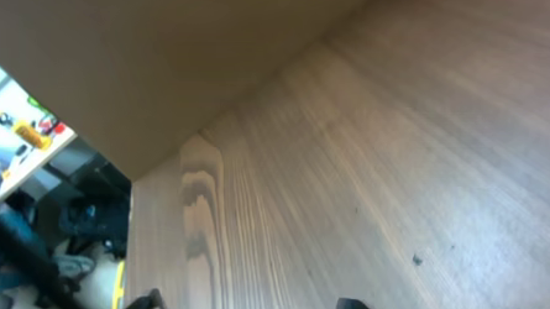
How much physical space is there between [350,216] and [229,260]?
183 mm

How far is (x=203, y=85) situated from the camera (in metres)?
0.802

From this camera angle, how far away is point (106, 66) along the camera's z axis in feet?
2.422

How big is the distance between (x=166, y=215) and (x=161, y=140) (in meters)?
0.197

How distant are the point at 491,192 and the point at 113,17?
64.1 cm

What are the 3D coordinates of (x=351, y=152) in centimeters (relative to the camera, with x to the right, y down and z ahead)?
(10.2, -0.2, 55.0)

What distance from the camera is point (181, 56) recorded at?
0.759 m

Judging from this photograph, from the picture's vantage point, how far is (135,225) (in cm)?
76.6

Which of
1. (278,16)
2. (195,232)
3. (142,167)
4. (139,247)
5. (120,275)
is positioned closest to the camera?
(195,232)

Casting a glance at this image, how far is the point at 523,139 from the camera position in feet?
1.382

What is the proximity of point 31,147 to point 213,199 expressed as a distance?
1.812 m

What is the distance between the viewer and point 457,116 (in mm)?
488

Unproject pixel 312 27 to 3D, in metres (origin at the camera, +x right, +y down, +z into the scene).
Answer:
(0.070, -0.244, 0.789)

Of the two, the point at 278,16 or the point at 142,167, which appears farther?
the point at 142,167

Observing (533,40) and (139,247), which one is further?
(139,247)

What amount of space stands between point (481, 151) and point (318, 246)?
0.207 meters

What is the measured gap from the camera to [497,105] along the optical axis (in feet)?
1.528

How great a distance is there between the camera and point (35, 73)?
71.8 centimetres

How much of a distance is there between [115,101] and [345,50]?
449mm

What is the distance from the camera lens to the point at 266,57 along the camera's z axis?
0.800 meters

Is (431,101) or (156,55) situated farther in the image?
(156,55)

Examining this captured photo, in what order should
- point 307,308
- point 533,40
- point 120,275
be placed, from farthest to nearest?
1. point 120,275
2. point 533,40
3. point 307,308

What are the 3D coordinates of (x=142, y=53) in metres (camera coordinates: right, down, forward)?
(-0.248, -0.188, 0.742)
